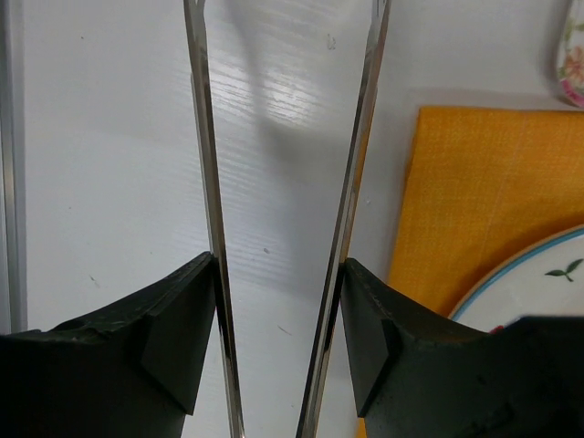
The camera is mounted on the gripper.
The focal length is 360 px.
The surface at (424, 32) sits 16.3 centimeters from the camera.
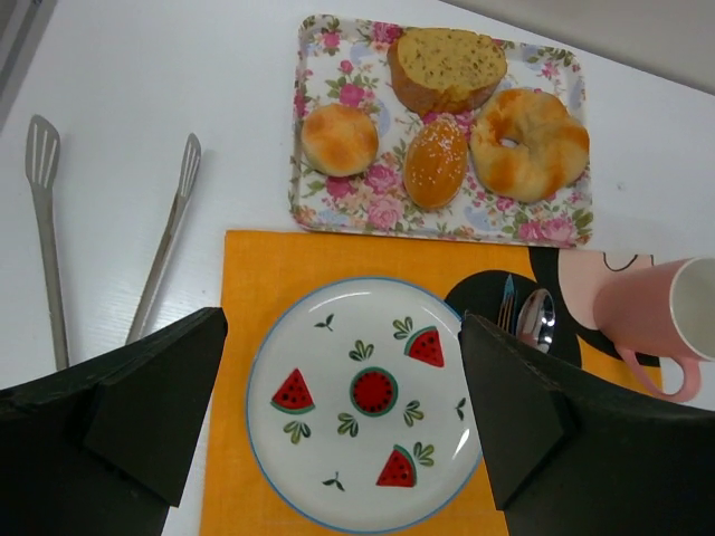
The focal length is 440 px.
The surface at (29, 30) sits 38.7 centimeters from the camera.
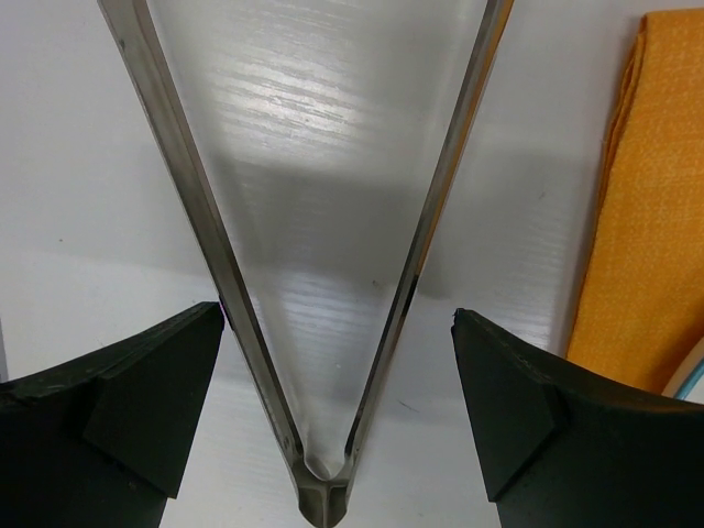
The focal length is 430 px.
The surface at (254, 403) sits 18.6 centimeters from the camera.
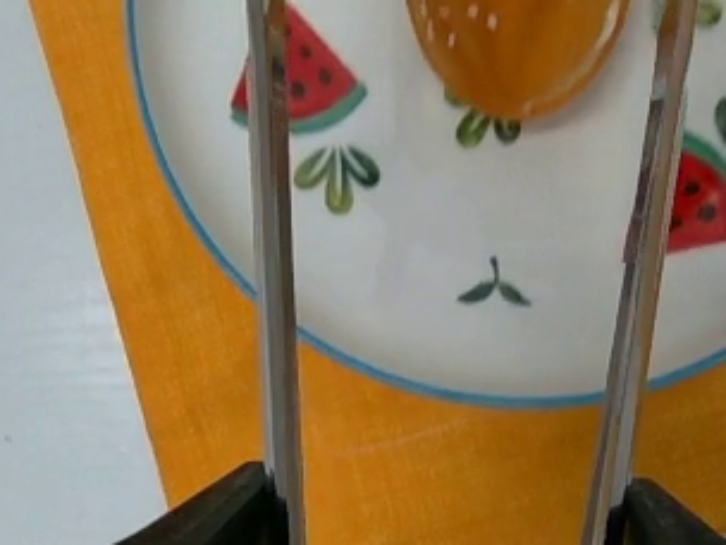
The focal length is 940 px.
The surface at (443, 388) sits 23.5 centimeters from the camera.
